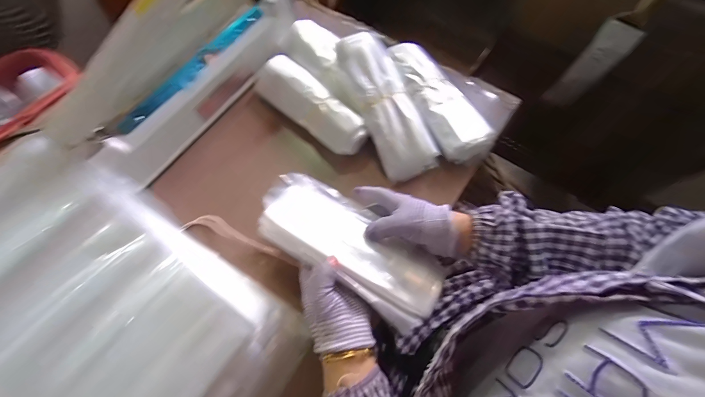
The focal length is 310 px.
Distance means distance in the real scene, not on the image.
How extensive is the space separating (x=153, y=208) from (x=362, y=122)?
32.1 centimetres

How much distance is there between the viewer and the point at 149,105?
1.471 ft

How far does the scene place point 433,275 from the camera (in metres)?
0.377

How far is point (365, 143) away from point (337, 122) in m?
0.053

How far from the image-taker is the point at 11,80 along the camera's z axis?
17.48 inches

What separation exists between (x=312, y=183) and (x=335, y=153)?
0.259 ft

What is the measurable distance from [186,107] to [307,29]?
0.244m

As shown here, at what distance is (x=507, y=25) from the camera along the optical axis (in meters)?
0.643

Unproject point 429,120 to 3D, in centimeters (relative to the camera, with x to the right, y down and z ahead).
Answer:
(12.0, -12.2, 48.2)

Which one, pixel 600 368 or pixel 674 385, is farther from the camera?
pixel 600 368

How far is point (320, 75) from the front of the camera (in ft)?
1.716

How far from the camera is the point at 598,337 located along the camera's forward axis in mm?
184

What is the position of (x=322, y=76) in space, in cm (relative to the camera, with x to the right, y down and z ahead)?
(-5.0, -20.6, 52.2)

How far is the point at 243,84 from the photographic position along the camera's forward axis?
0.536 meters

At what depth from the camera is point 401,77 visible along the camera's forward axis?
1.635 feet

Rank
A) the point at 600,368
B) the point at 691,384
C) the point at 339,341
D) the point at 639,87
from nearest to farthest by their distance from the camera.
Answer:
the point at 691,384, the point at 600,368, the point at 339,341, the point at 639,87

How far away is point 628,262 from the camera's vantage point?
0.295 meters

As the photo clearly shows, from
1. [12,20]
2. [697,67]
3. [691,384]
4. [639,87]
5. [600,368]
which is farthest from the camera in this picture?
[639,87]

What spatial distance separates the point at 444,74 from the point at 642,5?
30.7 cm

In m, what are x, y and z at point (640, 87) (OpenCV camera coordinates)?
(0.504, -0.195, 0.542)

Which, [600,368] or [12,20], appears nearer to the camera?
[600,368]

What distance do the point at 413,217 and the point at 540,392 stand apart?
0.192 m

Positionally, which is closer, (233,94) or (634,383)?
(634,383)
